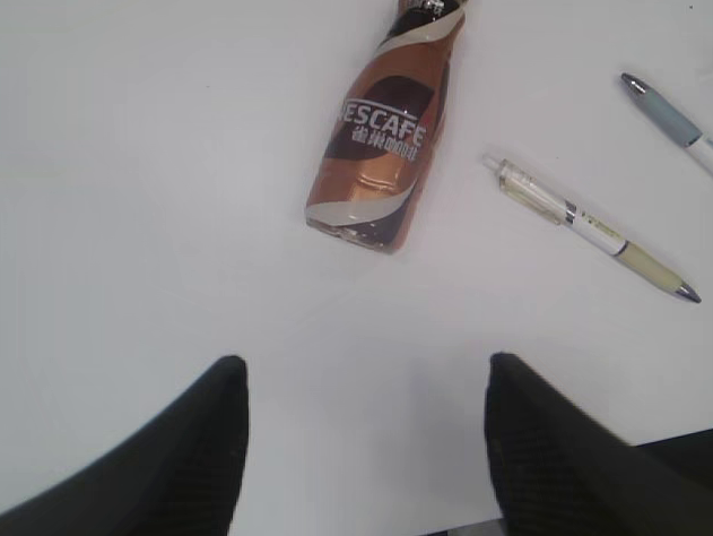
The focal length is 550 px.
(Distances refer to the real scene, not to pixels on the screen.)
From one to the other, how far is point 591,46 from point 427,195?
0.430 ft

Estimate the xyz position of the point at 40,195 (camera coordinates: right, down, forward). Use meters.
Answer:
(-0.199, -0.046, 0.351)

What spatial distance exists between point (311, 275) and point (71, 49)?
0.206m

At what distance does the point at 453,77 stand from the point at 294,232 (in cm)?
13.6

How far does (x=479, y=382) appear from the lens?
34.4 cm

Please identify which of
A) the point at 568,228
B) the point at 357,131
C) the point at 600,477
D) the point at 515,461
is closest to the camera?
the point at 600,477

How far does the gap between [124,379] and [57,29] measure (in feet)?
0.730

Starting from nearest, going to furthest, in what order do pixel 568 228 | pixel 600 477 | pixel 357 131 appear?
pixel 600 477 → pixel 357 131 → pixel 568 228

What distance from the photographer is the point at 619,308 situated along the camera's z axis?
338mm

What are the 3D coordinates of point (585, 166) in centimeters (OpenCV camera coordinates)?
(13.8, -6.1, 33.5)

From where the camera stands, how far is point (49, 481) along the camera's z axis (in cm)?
36.0

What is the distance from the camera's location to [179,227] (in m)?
0.348

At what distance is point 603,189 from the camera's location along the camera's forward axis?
0.335m

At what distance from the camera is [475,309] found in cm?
34.2

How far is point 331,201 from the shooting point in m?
0.286

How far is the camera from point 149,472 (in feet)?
0.252

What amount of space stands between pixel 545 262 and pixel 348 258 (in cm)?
12.0

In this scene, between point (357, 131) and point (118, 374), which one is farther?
point (118, 374)

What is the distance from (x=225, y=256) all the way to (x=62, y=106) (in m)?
0.138

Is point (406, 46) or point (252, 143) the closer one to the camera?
point (406, 46)

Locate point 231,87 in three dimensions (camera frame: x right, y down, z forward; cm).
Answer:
(-7.8, -11.2, 34.3)

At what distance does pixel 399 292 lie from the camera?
0.344 m

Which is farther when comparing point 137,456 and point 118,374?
point 118,374
